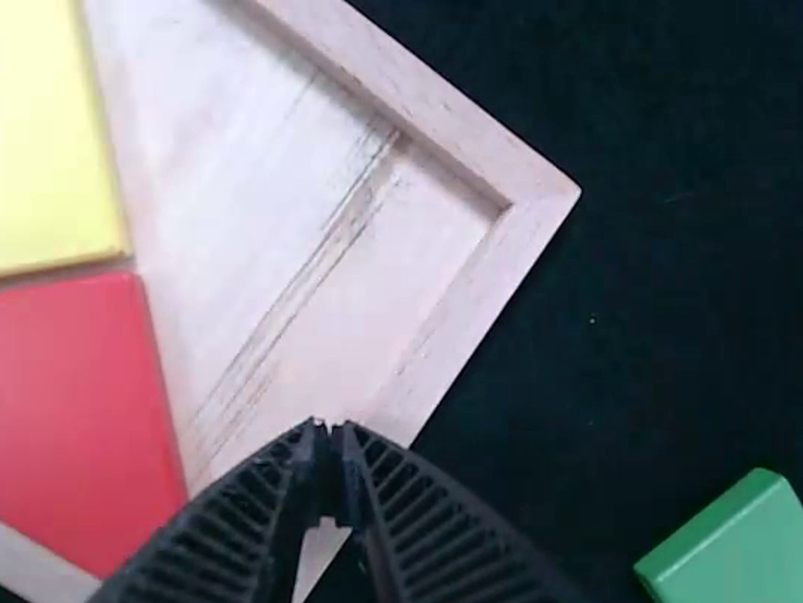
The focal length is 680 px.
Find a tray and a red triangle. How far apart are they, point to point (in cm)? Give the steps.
Tray: at (361, 225), depth ≈ 13.5 cm
Red triangle: at (32, 406), depth ≈ 12.2 cm
Offset in the image plane ≈ 6.8 cm
Depth offset = 13.5 − 12.2 = 1.3 cm
Distance = √(offset in the image plane² + depth offset²) = √(6.8² + 1.3²) = 6.9 cm
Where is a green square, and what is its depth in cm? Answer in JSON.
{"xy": [746, 585], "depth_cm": 13.8}
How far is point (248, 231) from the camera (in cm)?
13.4
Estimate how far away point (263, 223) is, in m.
0.14
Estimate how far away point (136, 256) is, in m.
0.13
